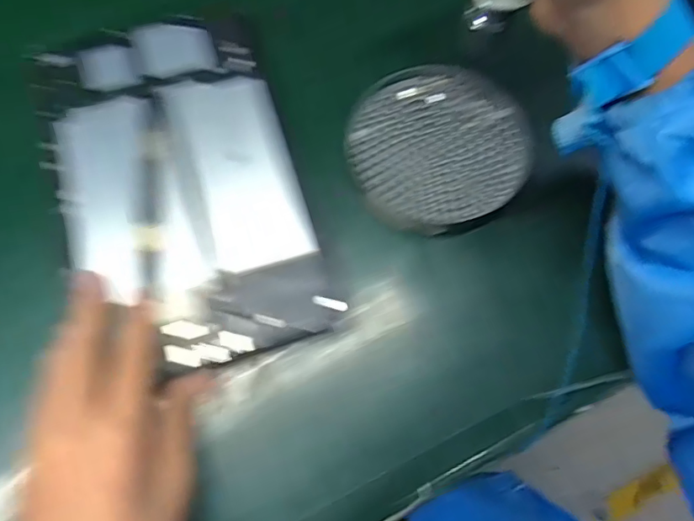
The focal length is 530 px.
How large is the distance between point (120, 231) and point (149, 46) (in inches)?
5.40

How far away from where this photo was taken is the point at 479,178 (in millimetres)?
355

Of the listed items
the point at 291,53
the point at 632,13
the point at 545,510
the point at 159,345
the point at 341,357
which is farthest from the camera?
the point at 291,53

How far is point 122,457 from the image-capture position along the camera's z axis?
0.801ft

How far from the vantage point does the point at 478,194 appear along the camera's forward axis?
0.352m

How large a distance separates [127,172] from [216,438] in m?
0.171

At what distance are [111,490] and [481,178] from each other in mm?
278

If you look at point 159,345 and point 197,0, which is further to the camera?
point 197,0

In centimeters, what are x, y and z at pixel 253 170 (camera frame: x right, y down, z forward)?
(-6.0, -5.7, 33.0)

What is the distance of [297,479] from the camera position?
311 millimetres

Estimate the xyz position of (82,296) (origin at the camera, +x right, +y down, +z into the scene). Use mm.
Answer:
(-151, 21, 293)

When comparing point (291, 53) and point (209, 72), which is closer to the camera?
point (209, 72)

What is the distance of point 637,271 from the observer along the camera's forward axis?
29.8 cm

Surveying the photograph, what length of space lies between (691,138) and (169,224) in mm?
273

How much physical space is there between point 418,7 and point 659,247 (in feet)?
0.960

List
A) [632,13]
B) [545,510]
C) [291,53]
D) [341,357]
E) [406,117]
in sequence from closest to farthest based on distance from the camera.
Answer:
[632,13], [341,357], [406,117], [545,510], [291,53]

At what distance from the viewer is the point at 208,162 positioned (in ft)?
1.085

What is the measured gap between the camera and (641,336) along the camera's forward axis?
314 mm

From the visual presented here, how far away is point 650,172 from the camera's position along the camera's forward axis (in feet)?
0.841

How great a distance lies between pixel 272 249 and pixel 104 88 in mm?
163

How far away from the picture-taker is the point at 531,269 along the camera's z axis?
35.8 centimetres

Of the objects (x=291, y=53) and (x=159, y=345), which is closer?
(x=159, y=345)

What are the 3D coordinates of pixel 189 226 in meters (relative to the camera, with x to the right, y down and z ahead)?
(-0.097, -0.021, 0.319)
